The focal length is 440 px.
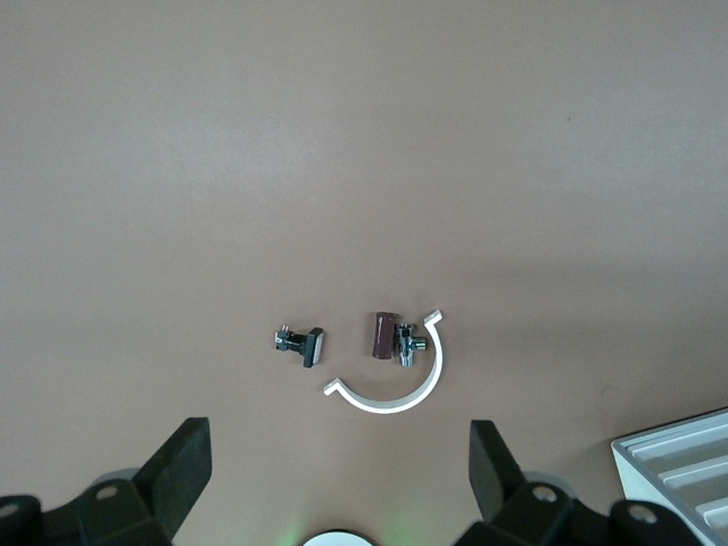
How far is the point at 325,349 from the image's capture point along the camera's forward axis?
2.080ft

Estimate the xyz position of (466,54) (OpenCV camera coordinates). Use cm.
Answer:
(12.7, -28.6, 55.9)

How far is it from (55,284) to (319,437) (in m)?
0.441

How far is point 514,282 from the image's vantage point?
1.999ft

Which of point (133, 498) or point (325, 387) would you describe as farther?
point (325, 387)

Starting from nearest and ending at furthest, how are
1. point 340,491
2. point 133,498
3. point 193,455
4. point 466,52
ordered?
point 133,498
point 193,455
point 466,52
point 340,491

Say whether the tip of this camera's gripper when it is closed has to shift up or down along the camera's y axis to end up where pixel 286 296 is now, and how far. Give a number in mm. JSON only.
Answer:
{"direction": "up", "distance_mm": 36}

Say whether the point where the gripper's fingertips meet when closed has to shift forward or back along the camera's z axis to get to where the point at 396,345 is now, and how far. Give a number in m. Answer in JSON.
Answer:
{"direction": "forward", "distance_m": 0.460}

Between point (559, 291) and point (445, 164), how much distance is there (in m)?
0.237

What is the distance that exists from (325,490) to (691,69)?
2.516 ft

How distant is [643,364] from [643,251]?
0.535 feet

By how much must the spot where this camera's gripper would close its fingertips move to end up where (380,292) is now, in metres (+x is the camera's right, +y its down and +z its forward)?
(0.028, -0.041, 0.453)

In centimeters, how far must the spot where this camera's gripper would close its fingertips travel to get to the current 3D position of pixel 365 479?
56.1

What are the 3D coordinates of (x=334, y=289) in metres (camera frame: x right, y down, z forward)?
(-0.046, 0.016, 0.618)

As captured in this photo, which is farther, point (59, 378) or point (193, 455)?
point (59, 378)

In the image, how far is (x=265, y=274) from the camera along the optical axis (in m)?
0.617

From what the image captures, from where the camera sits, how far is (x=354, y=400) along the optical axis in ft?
2.056

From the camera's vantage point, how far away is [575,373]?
63.0 cm

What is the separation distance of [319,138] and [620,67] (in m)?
0.396

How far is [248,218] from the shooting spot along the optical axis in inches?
23.76

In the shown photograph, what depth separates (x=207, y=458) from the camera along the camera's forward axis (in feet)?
0.502

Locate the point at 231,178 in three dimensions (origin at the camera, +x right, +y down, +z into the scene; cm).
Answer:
(-18.4, -13.5, 59.4)

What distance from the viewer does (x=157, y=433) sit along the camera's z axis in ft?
2.179

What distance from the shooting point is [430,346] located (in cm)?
62.8

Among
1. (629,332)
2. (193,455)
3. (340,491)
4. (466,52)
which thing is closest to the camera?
(193,455)

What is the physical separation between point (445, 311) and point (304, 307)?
0.651ft

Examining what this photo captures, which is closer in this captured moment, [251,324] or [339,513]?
[251,324]
